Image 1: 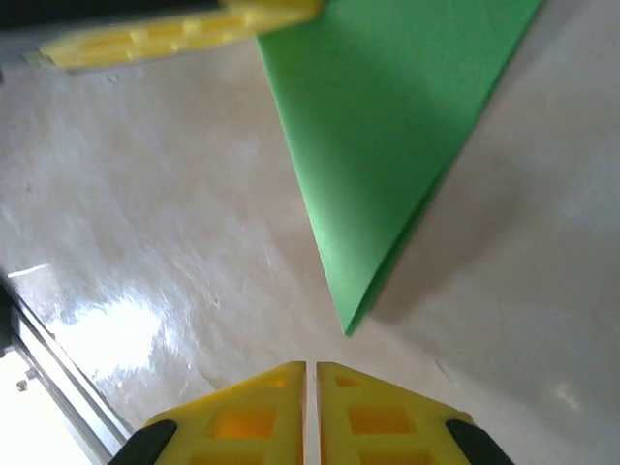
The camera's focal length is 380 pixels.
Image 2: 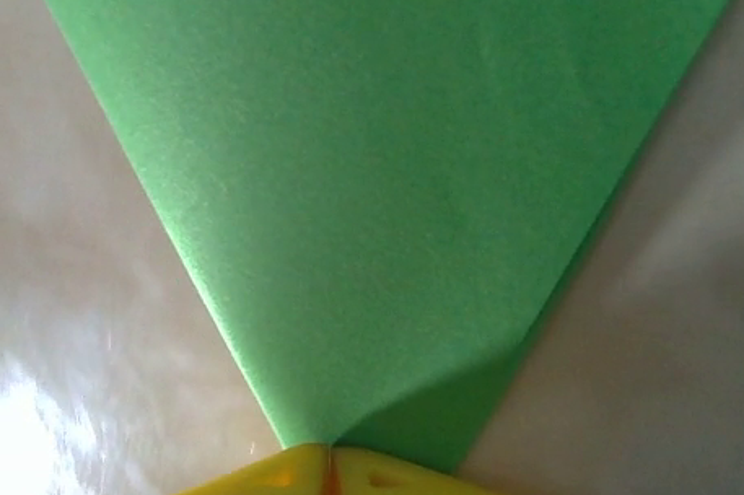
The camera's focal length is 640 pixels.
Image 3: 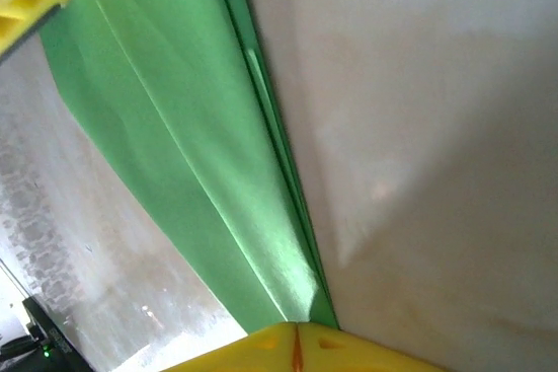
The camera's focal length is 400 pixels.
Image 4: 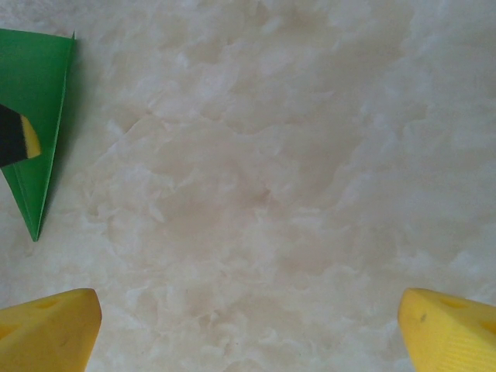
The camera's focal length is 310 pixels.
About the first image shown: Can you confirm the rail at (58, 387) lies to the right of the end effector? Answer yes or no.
no
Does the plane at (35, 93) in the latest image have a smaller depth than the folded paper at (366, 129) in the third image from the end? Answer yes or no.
no
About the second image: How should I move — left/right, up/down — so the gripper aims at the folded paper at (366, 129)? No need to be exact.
0 cm right, 5 cm up
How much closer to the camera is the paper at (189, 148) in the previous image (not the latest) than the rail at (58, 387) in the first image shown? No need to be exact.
17 cm
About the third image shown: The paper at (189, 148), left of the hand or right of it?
left
